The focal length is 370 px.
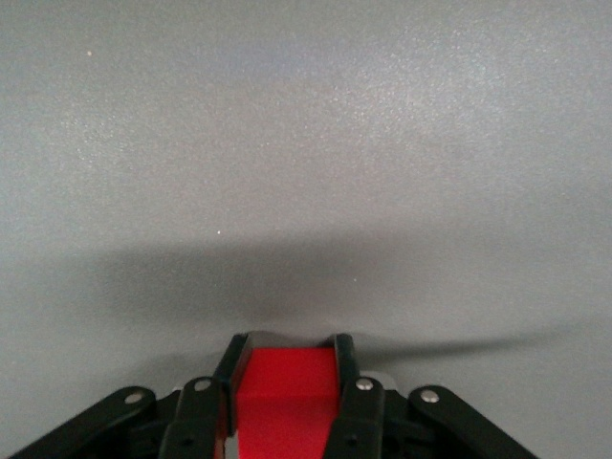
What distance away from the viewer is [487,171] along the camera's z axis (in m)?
0.14

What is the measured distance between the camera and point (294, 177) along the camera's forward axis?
5.75 inches

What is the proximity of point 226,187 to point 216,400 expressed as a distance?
0.08m

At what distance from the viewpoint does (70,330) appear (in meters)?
0.16

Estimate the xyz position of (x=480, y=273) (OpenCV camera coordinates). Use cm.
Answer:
(6.8, 1.7, 14.7)

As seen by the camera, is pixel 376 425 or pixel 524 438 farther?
pixel 524 438

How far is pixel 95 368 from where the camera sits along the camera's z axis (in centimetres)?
16.0

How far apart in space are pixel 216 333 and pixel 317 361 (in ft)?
0.15

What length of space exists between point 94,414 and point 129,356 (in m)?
0.06

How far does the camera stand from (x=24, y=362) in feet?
0.53

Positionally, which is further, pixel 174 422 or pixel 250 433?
pixel 250 433

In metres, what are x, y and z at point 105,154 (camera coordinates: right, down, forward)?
(-0.082, -0.031, 0.149)

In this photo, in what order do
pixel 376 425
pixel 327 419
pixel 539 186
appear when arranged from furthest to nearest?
1. pixel 539 186
2. pixel 327 419
3. pixel 376 425

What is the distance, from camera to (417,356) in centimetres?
15.2

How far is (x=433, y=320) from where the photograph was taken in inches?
5.90

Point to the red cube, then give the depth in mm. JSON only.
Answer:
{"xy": [287, 398], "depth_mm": 119}

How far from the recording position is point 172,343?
0.515 ft

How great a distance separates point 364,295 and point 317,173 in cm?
5.2
